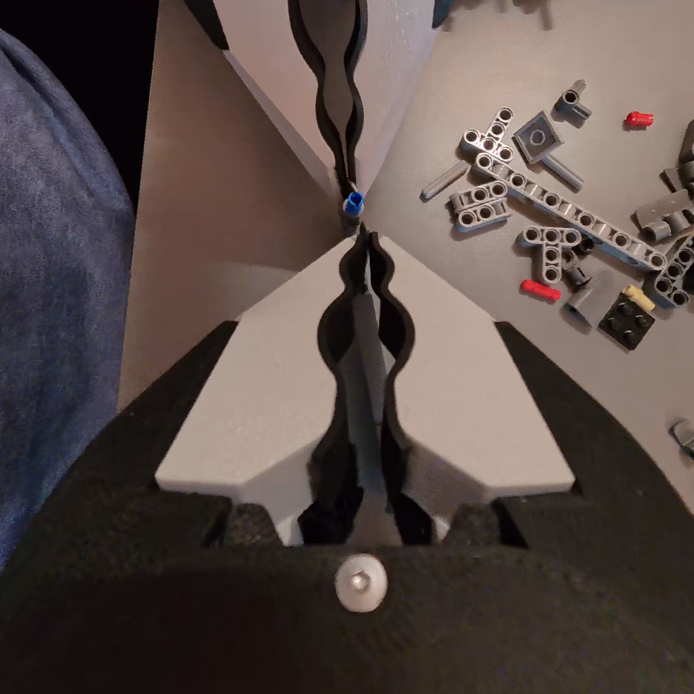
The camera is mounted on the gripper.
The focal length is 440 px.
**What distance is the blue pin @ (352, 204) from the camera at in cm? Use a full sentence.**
From the lens, the blue pin @ (352, 204) is about 14.0 cm away.

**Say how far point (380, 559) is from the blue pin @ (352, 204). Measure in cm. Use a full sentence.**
Taking depth into account, point (380, 559) and the blue pin @ (352, 204) are 11.0 cm apart.

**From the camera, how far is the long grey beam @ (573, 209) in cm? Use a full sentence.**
The camera is separated from the long grey beam @ (573, 209) by 17.0 cm.

